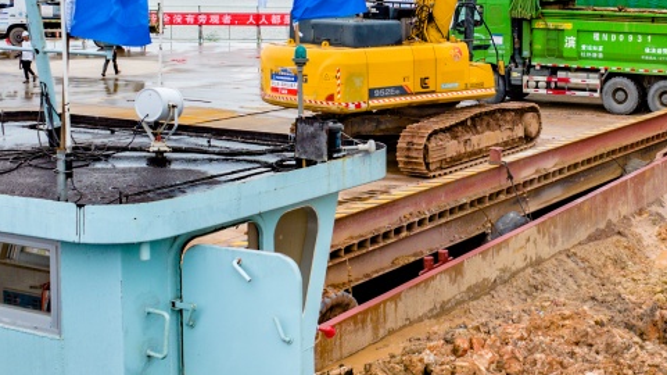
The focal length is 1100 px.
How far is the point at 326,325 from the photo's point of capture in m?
7.72

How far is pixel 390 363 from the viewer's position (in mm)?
7763

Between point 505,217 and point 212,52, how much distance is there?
20.0 meters

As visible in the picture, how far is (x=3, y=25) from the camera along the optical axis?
27.8m

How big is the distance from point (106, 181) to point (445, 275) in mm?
4700

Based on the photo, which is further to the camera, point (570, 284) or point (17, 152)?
point (570, 284)

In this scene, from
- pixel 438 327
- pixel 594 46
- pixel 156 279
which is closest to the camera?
pixel 156 279

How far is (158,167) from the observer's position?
18.4ft

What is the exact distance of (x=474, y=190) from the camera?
38.8 feet

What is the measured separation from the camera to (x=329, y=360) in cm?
785

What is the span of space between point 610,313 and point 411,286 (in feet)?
6.83

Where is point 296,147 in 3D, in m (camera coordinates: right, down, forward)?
(-0.18, -0.20, 5.45)

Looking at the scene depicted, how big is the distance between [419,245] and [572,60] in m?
8.88

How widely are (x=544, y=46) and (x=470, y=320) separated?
10.7m

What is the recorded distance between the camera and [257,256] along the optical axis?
15.0ft

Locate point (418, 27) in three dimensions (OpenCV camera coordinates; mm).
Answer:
(1120, -2121, 14401)

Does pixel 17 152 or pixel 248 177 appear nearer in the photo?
pixel 248 177

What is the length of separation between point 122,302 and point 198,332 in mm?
382

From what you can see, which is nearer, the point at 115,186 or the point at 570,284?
the point at 115,186

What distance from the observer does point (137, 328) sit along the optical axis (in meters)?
4.69

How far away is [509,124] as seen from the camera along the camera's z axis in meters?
13.8

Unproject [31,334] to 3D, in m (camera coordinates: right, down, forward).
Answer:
(-1.26, 0.61, 4.90)

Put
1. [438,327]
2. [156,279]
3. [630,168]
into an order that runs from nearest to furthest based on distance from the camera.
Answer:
[156,279]
[438,327]
[630,168]
